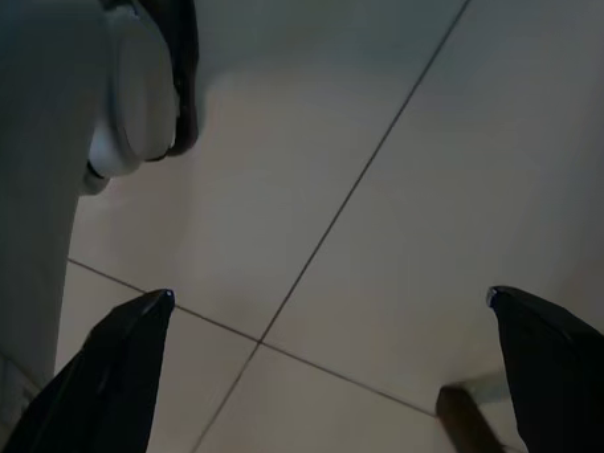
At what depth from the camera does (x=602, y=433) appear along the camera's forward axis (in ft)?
0.252

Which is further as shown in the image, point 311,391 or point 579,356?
point 311,391

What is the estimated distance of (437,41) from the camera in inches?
21.24

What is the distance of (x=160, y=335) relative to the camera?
0.337ft

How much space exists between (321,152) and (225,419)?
1.161 feet

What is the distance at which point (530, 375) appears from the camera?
0.320ft

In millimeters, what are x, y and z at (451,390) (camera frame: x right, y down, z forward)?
(186, 204, 675)

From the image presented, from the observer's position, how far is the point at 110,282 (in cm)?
60.5

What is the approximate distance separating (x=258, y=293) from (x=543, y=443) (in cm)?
54.2

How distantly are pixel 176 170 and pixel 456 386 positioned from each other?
1.407 ft

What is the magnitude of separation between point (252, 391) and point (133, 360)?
1.987ft

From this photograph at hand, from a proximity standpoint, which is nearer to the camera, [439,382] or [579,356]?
[579,356]

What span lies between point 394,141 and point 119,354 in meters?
0.516

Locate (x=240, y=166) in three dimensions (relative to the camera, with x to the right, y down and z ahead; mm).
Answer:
(-66, -65, 575)

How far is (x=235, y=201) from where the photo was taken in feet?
1.930

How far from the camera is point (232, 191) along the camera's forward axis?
23.00 inches

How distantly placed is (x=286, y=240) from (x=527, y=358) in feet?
1.677

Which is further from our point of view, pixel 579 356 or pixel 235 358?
pixel 235 358

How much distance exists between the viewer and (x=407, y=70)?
543mm

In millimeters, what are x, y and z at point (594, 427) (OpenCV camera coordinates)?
(42, 29, 78)

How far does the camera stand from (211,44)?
52.1 cm
